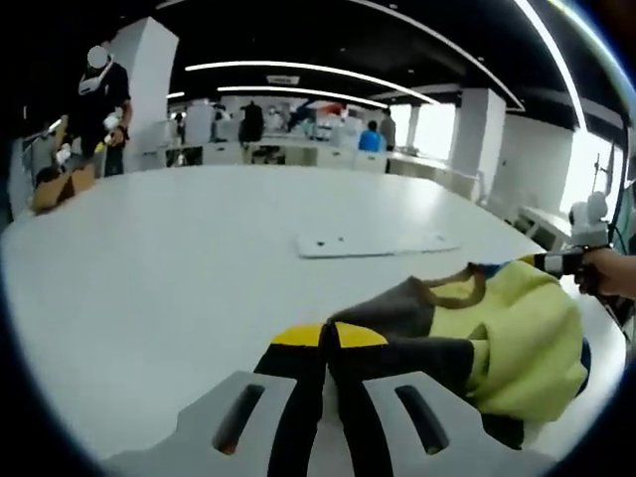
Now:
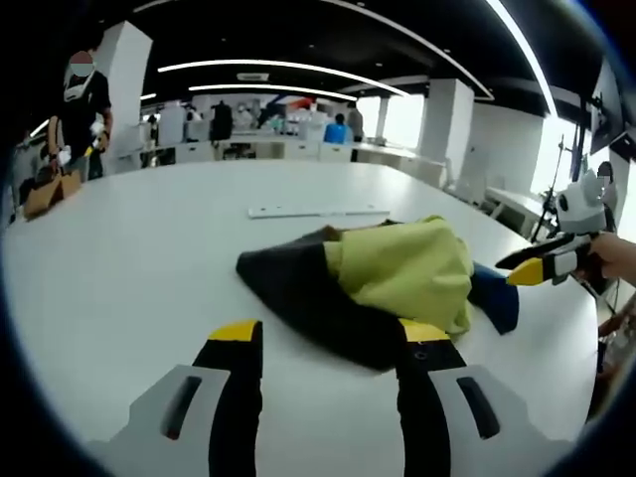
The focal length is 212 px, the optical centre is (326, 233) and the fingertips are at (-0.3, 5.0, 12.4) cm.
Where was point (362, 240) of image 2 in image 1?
[507, 337]
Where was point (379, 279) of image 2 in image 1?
[514, 381]
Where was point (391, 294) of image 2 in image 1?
[525, 400]
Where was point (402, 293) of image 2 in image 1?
[535, 396]
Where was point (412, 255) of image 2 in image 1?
[547, 346]
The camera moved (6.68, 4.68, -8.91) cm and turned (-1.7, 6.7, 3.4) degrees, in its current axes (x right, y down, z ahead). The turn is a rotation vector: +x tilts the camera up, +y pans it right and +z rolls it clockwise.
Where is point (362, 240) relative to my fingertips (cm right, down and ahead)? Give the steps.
Match in image 1: (507, 337)
Lens distortion: too large to triangulate
Estimated depth ~ 17.6 cm
Right of the camera = (x - centre x) * depth / focal length = (362 - 326) * 17.6 / 212 = 3.0 cm
Down from the camera = (y - centre y) * depth / focal length = (240 - 233) * 17.6 / 212 = 0.6 cm
Offset = (right, down, depth) - fingertips = (3.0, 0.6, 17.6) - (-0.3, 5.0, 12.4) = (3.3, -4.4, 5.2) cm
Between the fingers? no
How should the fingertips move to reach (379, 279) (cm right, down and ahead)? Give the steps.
Match in image 1: (514, 381)
Lens distortion: too large to triangulate
Estimated depth ~ 16.7 cm
Right of the camera ~ 4.3 cm
Down from the camera ~ 3.8 cm
Offset = (right, down, depth) - fingertips = (4.3, 3.8, 16.7) - (-0.3, 5.0, 12.4) = (4.6, -1.2, 4.3) cm
Between the fingers? no
